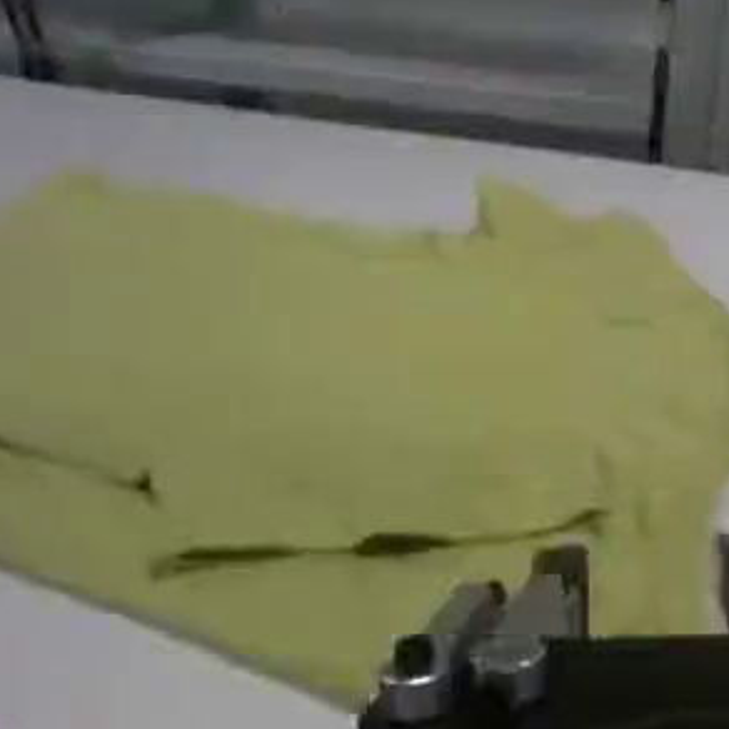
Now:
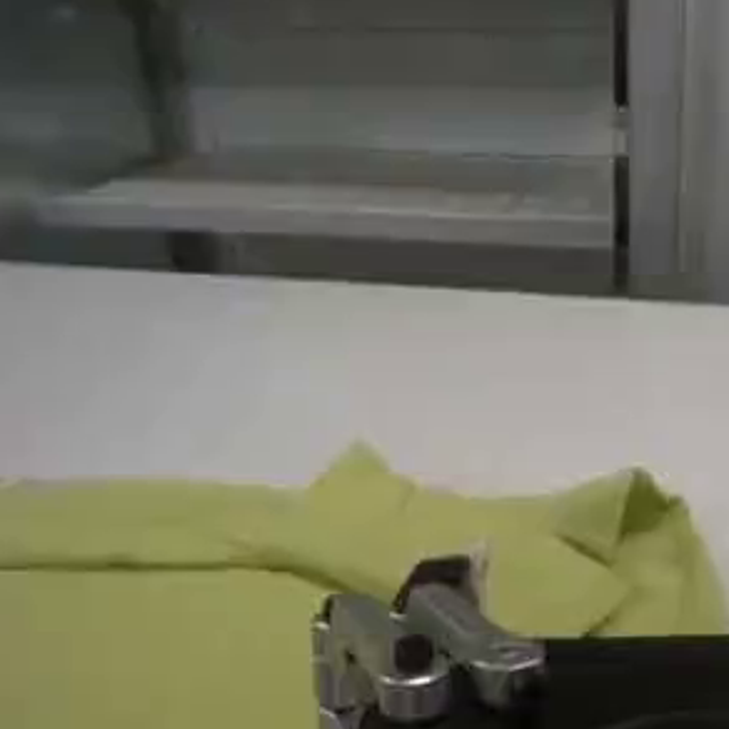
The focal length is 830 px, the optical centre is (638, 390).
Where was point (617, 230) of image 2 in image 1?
[653, 118]
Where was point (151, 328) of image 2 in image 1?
[242, 158]
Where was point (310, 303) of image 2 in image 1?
[378, 149]
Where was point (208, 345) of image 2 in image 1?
[293, 175]
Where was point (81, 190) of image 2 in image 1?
[151, 43]
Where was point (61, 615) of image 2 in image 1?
[205, 345]
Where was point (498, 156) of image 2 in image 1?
[545, 40]
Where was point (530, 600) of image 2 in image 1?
[556, 365]
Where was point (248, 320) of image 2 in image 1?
[325, 158]
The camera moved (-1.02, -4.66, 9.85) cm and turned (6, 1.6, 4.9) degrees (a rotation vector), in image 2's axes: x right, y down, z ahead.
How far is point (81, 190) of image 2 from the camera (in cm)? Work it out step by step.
In image 1: (151, 43)
Lens distortion: too large to triangulate
Estimated depth: about 128.3 cm
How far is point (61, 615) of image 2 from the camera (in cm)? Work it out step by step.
In image 1: (205, 345)
Lens distortion: too large to triangulate
Estimated depth: about 31.3 cm
